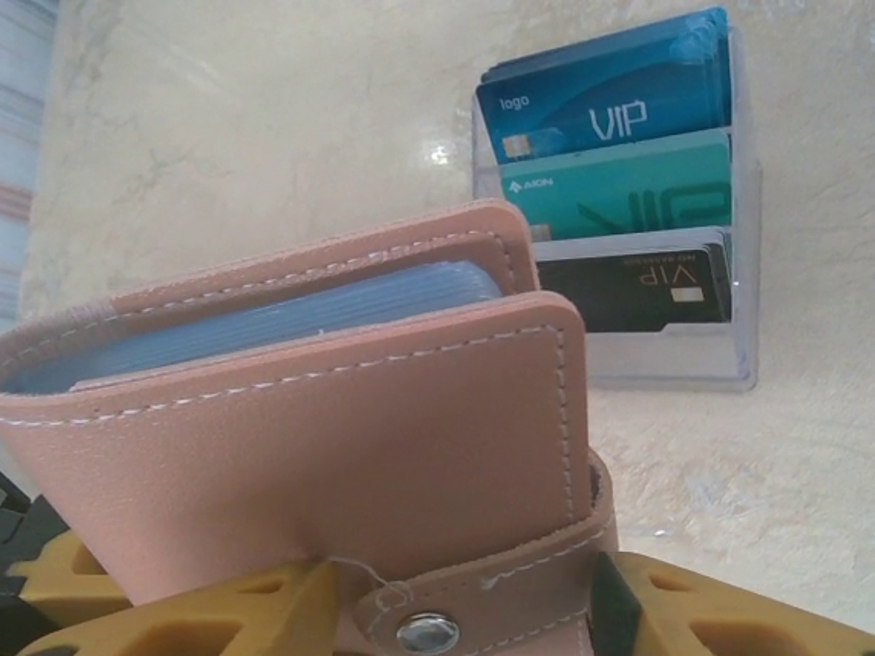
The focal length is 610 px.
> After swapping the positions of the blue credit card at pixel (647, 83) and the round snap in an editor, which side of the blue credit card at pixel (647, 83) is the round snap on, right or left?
right
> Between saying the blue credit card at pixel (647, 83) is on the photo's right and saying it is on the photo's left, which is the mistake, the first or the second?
the second
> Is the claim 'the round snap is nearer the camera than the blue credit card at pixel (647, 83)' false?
no
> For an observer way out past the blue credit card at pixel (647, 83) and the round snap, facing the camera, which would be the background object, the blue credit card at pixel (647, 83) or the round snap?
the round snap
